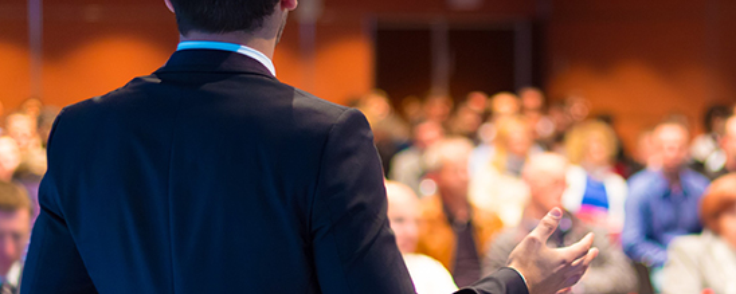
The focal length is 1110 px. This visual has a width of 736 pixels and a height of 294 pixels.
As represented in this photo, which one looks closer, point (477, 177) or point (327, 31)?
point (477, 177)

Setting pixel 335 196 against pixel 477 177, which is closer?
pixel 335 196

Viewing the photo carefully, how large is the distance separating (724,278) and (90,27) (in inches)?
424

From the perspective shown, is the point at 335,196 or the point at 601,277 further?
the point at 601,277

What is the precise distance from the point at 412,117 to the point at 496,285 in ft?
31.2

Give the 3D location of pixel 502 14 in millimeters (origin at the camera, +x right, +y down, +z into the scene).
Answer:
(1840, -1815, 15123)

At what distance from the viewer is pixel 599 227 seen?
5310mm

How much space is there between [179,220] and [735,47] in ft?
37.6

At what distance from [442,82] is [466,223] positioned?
9.60m

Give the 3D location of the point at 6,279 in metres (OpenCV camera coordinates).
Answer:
(-1.07, 0.40, 3.41)

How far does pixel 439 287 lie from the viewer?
388 centimetres

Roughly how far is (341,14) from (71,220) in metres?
13.1

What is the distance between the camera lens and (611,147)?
7678 millimetres

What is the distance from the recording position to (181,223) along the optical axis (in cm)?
126

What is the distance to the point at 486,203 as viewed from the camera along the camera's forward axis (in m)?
6.39

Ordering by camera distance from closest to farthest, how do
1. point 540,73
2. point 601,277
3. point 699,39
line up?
point 601,277
point 699,39
point 540,73

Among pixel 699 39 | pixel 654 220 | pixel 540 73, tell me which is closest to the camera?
pixel 654 220

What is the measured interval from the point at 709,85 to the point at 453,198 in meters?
7.52

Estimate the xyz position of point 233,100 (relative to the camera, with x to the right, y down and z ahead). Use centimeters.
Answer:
(-15, -5, 127)

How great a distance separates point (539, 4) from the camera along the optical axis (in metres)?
15.3

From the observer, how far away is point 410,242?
3925mm

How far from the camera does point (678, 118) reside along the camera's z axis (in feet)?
27.7

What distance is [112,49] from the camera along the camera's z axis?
13786mm
